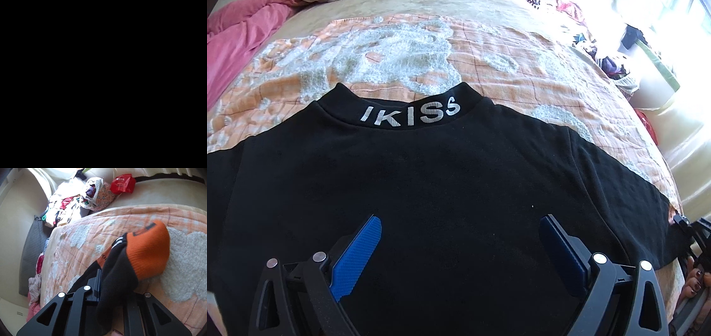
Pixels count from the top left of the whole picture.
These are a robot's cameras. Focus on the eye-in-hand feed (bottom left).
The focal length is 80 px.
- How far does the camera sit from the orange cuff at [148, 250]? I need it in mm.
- Along the camera's viewing axis, the orange cuff at [148, 250] is 61 mm out.
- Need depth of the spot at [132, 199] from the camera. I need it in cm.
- From the lens, the spot at [132, 199] is about 84.8 cm away.
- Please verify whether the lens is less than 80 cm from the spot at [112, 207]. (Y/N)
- N
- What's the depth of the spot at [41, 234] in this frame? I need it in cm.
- From where the picture was taken, the spot at [41, 234] is about 149.0 cm away.
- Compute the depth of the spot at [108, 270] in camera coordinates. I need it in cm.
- The spot at [108, 270] is at a depth of 8.2 cm.
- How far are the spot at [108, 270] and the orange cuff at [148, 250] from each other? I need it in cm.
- The distance from the spot at [108, 270] to the orange cuff at [148, 250] is 4.3 cm.
